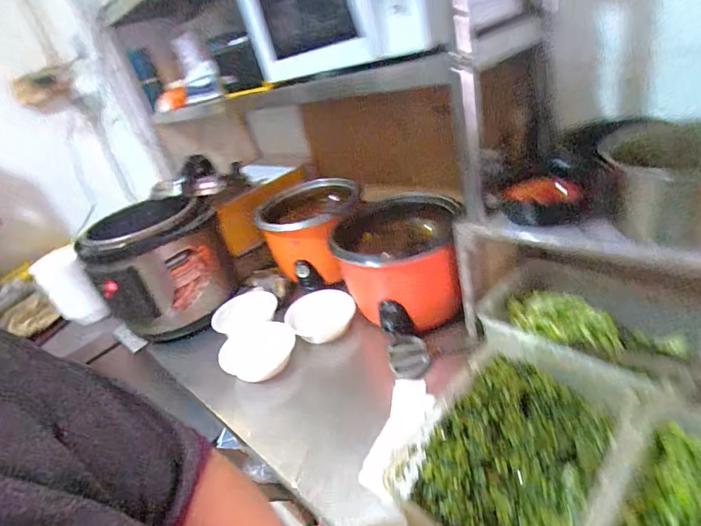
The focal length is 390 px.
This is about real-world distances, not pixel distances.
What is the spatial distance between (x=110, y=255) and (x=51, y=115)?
85.7 cm

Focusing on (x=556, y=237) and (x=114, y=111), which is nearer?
(x=556, y=237)

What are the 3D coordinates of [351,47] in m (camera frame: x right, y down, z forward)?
(0.001, -0.364, 0.667)

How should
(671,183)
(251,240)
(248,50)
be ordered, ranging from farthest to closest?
(251,240)
(248,50)
(671,183)

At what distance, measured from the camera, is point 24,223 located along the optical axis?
139.4 centimetres

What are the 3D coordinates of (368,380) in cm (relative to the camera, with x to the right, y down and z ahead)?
(3.5, 22.9, 77.2)

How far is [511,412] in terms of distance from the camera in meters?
0.564

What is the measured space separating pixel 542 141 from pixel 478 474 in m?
0.646

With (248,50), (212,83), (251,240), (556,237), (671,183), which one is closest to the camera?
(671,183)

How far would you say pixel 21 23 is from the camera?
1222 mm

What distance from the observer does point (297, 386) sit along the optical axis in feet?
2.659

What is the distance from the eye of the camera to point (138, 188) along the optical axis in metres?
1.461

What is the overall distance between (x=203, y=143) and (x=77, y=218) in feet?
1.903

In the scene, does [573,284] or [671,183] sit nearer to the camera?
[671,183]

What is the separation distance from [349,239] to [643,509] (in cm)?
67.0

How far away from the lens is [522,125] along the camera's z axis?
795 mm

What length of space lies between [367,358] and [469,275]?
0.264 meters

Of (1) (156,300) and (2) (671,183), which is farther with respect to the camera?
(1) (156,300)

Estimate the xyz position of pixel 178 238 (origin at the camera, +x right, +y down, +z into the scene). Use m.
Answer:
(-0.377, -0.053, 0.868)

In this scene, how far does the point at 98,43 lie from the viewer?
119.5 cm

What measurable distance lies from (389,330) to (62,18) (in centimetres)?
134.4

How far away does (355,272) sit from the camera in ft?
3.246

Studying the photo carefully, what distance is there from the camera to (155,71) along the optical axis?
3.822ft
